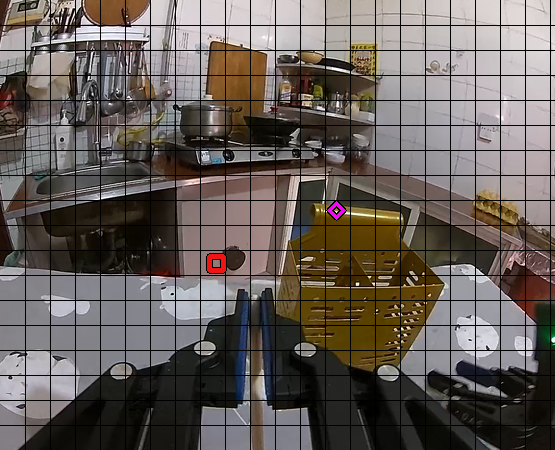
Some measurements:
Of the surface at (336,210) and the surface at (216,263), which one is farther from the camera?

surface at (216,263)

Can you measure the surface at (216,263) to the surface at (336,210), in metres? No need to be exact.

1.0

